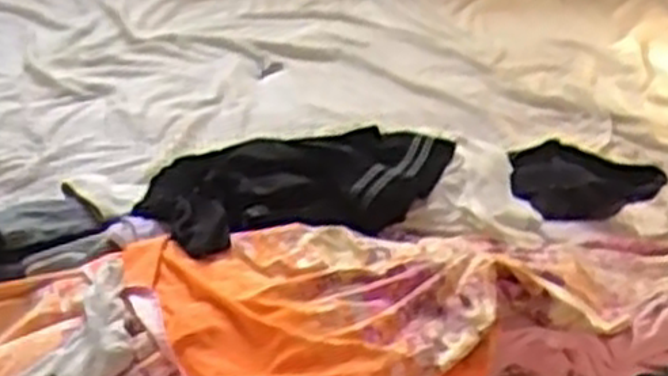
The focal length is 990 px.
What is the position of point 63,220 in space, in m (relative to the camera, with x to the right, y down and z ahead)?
(-0.342, 0.041, 1.236)

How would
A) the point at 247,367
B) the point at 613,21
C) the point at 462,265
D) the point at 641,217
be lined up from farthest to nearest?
the point at 613,21
the point at 641,217
the point at 462,265
the point at 247,367

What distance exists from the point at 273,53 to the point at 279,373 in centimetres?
95.4

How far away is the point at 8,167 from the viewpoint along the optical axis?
1.52 meters

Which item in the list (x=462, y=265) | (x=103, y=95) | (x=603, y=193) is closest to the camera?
(x=462, y=265)

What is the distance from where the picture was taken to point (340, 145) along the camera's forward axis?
1334mm

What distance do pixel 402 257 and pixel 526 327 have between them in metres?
0.16

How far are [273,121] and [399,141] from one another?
1.389 feet

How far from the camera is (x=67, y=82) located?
1.76 m

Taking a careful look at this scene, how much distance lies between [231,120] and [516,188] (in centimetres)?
56.5

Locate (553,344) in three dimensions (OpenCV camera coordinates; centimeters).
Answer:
(23.3, 16.6, 106.0)

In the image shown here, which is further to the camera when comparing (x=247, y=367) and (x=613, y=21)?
(x=613, y=21)

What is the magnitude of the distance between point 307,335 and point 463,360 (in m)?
0.15

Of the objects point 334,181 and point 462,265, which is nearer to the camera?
point 462,265

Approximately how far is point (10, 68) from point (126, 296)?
2.886 ft

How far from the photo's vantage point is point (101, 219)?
1256 mm

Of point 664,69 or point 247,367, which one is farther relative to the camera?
point 664,69

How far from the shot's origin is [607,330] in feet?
3.63

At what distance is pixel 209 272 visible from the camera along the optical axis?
1.10m

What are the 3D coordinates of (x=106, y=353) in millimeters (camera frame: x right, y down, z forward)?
(-228, 166, 983)

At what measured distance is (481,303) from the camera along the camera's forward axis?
101.5cm

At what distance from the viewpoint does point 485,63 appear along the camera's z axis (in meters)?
1.85

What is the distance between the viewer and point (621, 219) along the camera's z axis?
4.672ft
